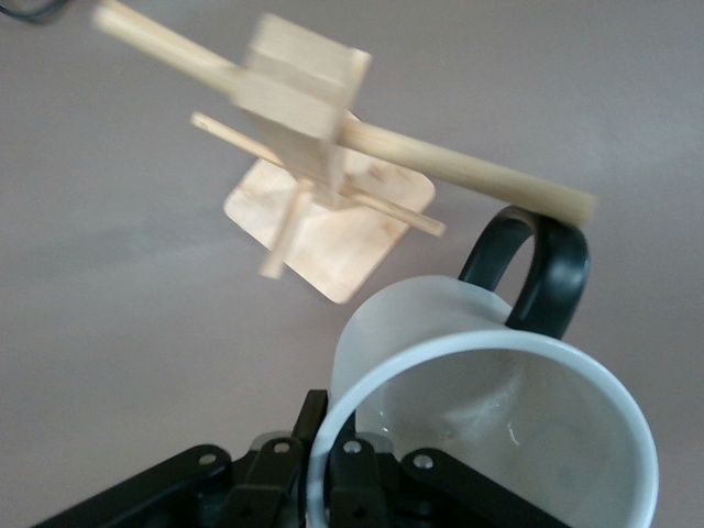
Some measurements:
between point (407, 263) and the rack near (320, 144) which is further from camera point (407, 263)
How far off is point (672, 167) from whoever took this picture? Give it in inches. 17.9 inches
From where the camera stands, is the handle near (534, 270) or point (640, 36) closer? the handle near (534, 270)
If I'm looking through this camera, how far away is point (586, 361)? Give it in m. 0.109 metres
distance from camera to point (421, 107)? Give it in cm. 44.3 centimetres
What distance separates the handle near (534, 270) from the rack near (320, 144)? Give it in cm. 6.6 centimetres
